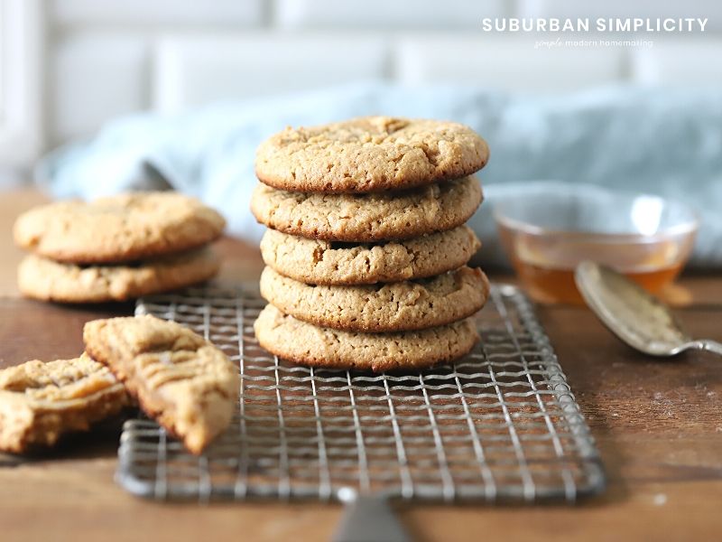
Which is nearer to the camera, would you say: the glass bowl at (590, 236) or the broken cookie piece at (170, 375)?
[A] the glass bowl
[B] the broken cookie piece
[B] the broken cookie piece
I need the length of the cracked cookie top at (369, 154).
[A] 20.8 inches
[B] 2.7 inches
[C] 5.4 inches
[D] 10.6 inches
[B] 2.7 inches
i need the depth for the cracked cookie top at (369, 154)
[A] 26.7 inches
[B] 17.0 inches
[B] 17.0 inches
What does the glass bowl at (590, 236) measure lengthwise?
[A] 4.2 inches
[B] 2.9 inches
[B] 2.9 inches
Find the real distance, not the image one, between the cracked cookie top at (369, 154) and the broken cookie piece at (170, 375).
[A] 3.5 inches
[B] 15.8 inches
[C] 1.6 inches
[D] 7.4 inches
[A] 3.5 inches
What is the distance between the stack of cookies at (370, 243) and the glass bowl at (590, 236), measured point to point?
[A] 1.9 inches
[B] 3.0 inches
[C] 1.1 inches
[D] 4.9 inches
[D] 4.9 inches
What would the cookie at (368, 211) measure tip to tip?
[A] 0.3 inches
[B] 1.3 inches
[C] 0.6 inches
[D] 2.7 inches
[D] 2.7 inches
